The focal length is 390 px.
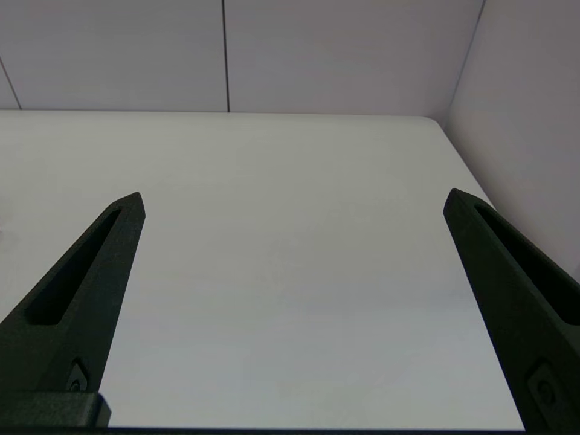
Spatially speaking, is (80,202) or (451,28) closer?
(80,202)

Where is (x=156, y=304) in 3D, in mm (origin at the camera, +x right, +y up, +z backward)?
(-126, -82, -359)

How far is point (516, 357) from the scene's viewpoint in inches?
3.55

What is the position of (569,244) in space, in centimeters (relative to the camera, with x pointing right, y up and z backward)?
(28.3, -2.8, -41.9)

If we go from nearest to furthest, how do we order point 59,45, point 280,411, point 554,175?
point 280,411 < point 554,175 < point 59,45

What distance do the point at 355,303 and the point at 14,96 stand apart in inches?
25.49

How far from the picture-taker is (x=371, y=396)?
30.7 centimetres

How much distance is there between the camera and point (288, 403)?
0.974 ft

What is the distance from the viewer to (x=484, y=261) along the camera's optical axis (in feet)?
0.343

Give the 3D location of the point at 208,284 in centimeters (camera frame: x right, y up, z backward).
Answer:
(-8.2, -6.7, -38.2)

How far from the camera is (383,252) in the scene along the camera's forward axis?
0.433m

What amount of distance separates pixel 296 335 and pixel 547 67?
40.4 cm

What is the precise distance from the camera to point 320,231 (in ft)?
1.489

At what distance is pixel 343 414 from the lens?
294mm

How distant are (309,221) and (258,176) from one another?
114 millimetres

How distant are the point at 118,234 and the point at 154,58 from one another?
58.2 centimetres

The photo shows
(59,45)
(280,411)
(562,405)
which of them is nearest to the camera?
(562,405)

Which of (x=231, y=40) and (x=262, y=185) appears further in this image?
(x=231, y=40)

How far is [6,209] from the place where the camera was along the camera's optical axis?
451 millimetres

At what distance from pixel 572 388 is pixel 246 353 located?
0.918 ft

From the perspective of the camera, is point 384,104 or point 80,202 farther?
point 384,104

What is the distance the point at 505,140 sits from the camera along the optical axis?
0.527 meters

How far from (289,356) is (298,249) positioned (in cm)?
13.0
